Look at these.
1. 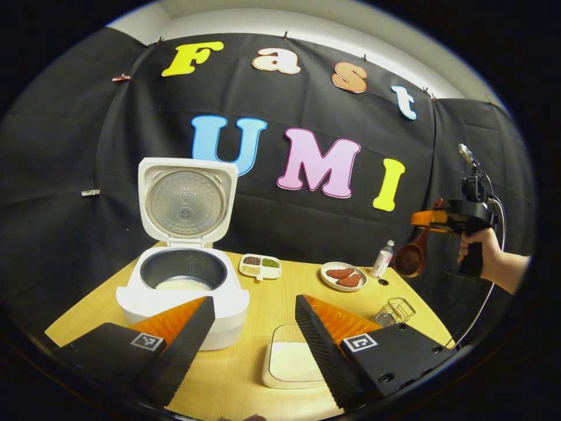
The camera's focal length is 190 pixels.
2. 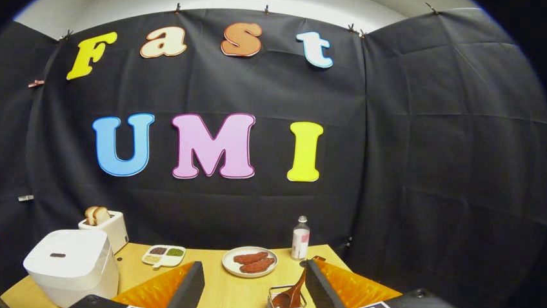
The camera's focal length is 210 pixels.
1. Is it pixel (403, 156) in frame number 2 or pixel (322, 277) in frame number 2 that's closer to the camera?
pixel (322, 277) in frame number 2
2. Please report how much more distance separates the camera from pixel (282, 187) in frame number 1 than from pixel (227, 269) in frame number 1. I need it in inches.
14.5
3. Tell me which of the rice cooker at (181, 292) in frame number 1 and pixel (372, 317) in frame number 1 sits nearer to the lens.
rice cooker at (181, 292) in frame number 1
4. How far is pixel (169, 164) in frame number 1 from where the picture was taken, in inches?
13.4
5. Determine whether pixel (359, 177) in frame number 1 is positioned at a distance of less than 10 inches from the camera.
no
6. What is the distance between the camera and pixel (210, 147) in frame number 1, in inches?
28.1
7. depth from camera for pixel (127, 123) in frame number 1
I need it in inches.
23.2
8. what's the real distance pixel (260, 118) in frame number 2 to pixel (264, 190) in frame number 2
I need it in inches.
14.3
